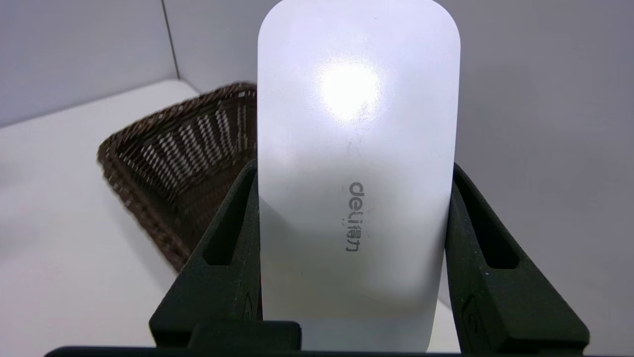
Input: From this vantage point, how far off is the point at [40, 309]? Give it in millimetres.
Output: about 290 millimetres
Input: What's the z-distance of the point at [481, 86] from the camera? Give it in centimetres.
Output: about 21.4 centimetres
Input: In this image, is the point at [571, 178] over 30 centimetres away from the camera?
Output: nope
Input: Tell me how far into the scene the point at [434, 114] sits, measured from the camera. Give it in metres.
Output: about 0.093 metres
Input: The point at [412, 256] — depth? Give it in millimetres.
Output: about 101 millimetres
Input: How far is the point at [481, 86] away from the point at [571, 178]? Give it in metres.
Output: about 0.080 metres
